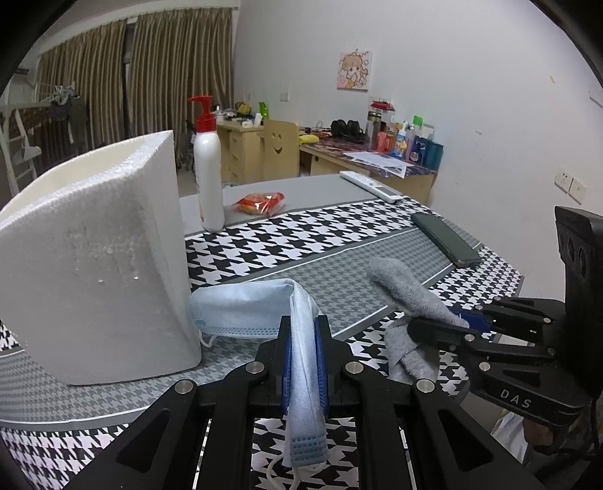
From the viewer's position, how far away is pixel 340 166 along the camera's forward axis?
2.752ft

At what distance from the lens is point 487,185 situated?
79.0cm

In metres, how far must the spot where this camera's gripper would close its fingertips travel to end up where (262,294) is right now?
0.03

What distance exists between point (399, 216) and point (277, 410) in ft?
1.45

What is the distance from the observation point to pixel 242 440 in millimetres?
46

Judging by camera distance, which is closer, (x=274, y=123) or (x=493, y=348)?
(x=493, y=348)

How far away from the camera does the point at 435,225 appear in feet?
1.30

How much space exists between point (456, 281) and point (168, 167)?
0.38 metres

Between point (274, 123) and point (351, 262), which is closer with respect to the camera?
point (351, 262)

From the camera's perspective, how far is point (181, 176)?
2.64 meters

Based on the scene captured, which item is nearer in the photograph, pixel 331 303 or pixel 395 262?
pixel 395 262

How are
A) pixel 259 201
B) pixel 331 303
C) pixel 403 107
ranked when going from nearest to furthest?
pixel 331 303 < pixel 259 201 < pixel 403 107

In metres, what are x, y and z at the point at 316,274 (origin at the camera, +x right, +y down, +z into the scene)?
(0.014, 0.014, 0.273)

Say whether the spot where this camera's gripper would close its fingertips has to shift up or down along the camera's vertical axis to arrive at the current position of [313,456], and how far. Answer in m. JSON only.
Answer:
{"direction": "down", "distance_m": 0.042}

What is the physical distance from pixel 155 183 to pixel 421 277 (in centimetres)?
30.8

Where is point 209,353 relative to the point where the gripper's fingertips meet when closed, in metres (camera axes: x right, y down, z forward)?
(-0.081, 0.044, 0.048)

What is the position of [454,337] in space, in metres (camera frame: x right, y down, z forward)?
(0.097, 0.048, 0.121)

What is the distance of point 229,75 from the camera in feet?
8.31

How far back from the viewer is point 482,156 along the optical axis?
0.76 meters

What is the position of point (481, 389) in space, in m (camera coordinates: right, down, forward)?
(0.094, 0.067, 0.081)

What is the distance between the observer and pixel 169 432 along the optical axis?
0.144 ft

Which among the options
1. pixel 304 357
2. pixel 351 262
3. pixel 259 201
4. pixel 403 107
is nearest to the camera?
pixel 304 357

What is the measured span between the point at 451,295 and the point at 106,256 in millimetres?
346

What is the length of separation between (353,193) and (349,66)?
4.393 ft

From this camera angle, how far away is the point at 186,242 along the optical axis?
29.9 centimetres

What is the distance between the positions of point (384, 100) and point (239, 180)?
51.23 inches

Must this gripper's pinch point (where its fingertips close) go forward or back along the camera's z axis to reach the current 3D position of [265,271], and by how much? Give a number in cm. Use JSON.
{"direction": "forward", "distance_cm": 14.0}
